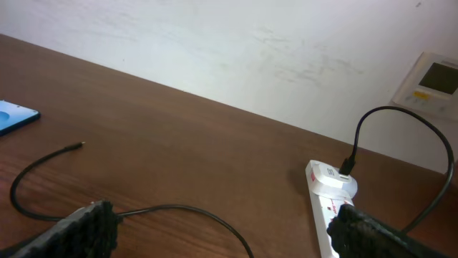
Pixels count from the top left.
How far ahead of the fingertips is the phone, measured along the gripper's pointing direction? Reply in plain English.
Depth-wise, along the approach, the phone lies in front of the fingers by 262 mm.
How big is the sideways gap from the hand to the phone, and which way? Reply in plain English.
Centering the tool tip on the phone calls for a sideways translation of 329 mm to the left.
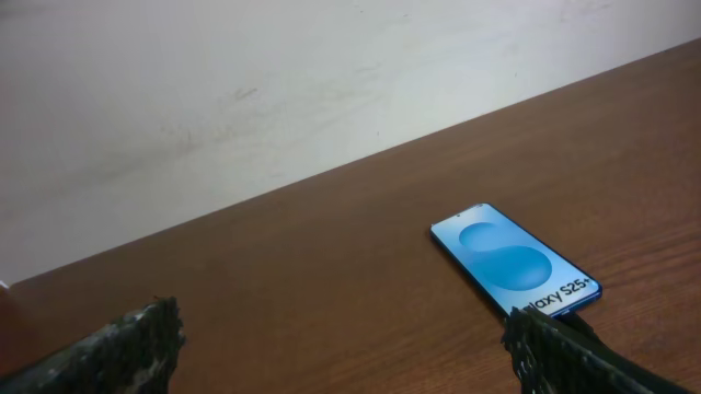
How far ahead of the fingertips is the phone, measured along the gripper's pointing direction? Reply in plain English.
Depth-wise, along the approach, the phone lies in front of the fingers by 177 mm.
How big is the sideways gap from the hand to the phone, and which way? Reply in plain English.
Centering the tool tip on the phone calls for a sideways translation of 146 mm to the right.
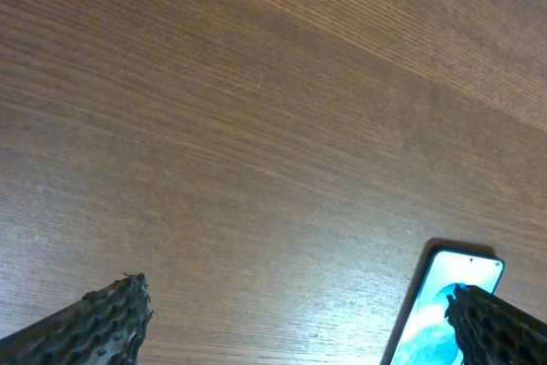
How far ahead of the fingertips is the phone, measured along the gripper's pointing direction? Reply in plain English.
Depth-wise, along the approach, the phone lies in front of the fingers by 134 mm.
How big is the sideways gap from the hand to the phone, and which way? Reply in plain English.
Centering the tool tip on the phone calls for a sideways translation of 110 mm to the right.
